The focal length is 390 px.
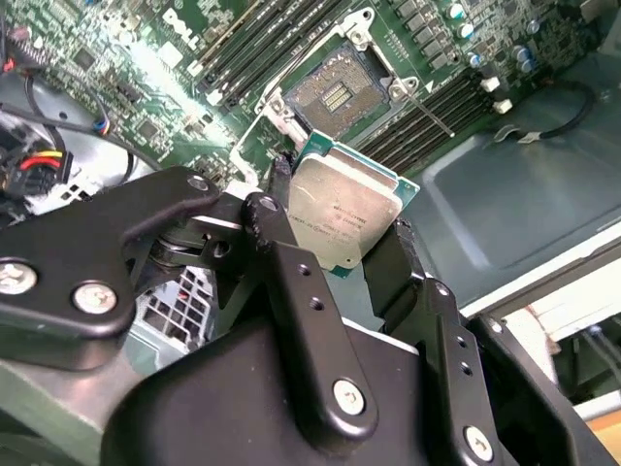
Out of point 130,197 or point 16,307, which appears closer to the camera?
point 16,307

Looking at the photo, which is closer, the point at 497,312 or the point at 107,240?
the point at 107,240

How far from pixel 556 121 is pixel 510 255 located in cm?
10.8

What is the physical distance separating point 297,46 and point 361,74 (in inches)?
1.87

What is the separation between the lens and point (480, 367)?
8.9cm

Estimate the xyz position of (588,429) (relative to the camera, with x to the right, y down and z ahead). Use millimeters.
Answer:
(65, 46, 88)

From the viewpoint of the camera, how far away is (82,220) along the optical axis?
73 mm

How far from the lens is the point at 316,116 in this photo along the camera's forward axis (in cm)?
28.0

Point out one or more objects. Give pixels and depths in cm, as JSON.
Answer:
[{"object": "cpu", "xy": [340, 209], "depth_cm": 14.4}]

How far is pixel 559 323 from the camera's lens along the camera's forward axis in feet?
1.502

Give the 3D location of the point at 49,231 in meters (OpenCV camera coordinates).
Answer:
(-0.046, 0.000, 0.067)

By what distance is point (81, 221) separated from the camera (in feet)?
0.240

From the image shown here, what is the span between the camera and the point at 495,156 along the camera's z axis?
0.886ft

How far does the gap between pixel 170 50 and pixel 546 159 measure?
0.829 feet

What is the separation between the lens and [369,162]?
145 mm

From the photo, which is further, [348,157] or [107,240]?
[348,157]

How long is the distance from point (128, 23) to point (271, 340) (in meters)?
0.256

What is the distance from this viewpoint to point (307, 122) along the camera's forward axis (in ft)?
0.924
